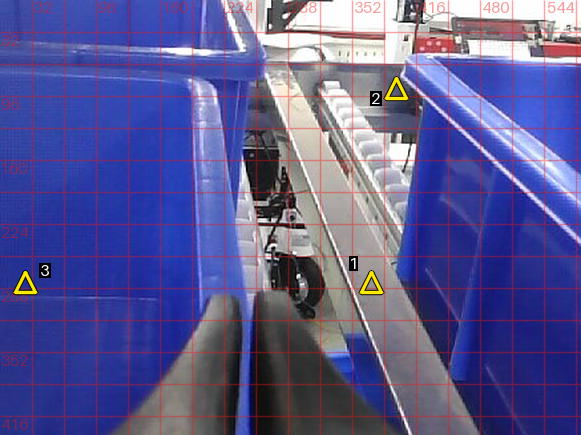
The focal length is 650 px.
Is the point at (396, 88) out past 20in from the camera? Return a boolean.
True
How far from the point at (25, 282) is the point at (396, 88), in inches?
That's roughly 28.5in.
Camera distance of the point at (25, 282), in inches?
About 16.9in.
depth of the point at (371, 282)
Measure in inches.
The point at (371, 282) sits about 18.3in away.
